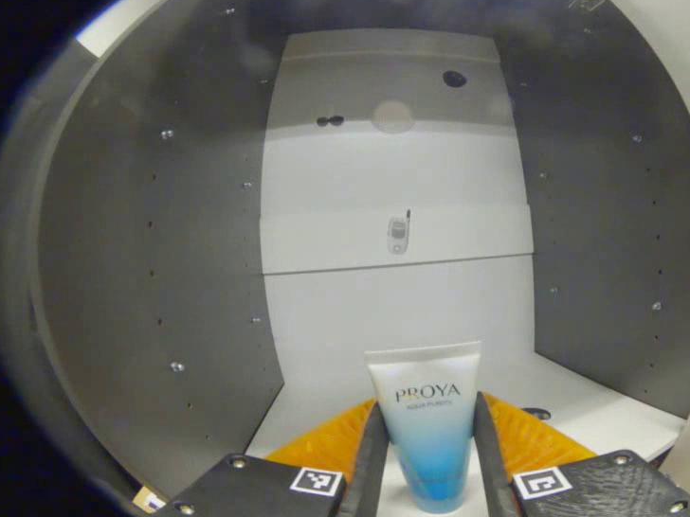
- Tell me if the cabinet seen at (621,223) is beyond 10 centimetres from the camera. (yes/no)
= Yes
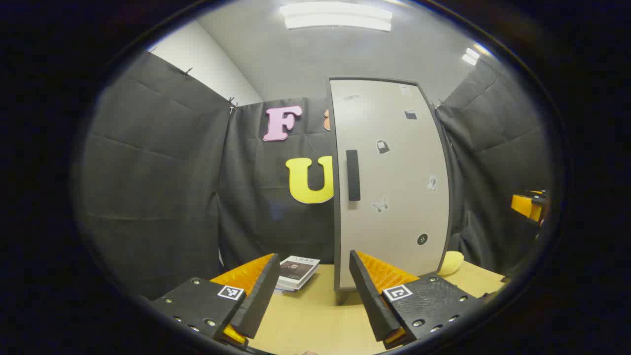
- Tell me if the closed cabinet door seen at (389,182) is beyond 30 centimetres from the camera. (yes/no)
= Yes
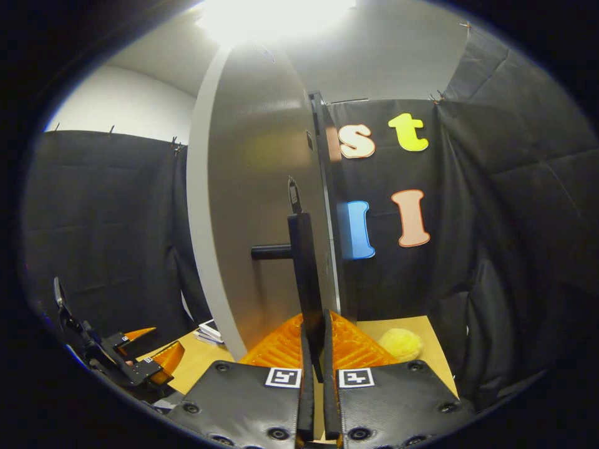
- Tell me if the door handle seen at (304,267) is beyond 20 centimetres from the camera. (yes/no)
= No
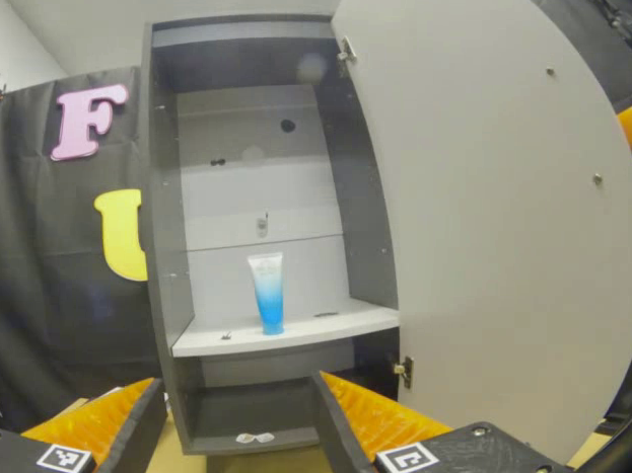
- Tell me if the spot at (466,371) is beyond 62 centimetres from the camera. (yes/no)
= No
